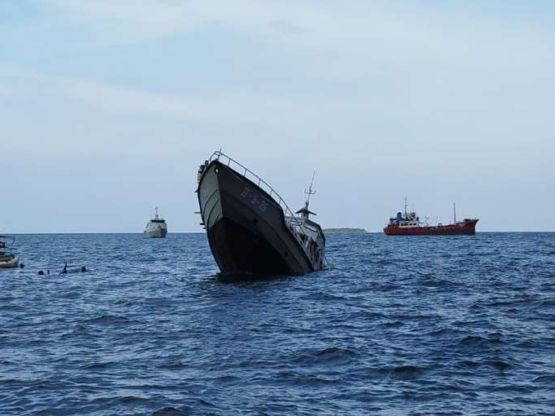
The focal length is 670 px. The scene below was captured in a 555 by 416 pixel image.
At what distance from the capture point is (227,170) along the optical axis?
104ft

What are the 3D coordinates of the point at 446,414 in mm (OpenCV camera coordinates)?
(2768, 3399, 11012)

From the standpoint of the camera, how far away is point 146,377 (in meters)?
13.9

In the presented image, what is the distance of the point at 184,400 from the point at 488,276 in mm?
33808

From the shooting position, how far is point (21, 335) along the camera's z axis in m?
19.7

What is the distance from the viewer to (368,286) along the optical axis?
36.2 metres

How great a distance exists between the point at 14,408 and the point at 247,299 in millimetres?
16358

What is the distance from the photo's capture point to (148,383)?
522 inches

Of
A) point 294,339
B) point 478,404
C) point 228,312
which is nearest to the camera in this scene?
point 478,404

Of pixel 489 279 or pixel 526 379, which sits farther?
pixel 489 279

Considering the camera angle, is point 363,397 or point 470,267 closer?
point 363,397

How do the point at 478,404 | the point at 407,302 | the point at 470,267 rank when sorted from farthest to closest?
the point at 470,267 → the point at 407,302 → the point at 478,404

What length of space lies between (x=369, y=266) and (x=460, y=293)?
25.0 meters

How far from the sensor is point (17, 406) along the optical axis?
11.7 meters

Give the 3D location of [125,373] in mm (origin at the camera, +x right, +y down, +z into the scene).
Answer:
(-3234, 3515, 14313)

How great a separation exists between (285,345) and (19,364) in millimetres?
6507

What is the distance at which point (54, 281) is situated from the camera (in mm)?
41187

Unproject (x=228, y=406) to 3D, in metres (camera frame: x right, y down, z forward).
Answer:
(-0.85, 3.44, 11.63)

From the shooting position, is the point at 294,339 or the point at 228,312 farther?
the point at 228,312

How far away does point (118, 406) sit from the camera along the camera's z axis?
38.1 ft

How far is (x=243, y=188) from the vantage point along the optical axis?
32398 mm

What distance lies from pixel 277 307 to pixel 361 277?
735 inches

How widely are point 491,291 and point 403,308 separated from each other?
27.2 feet
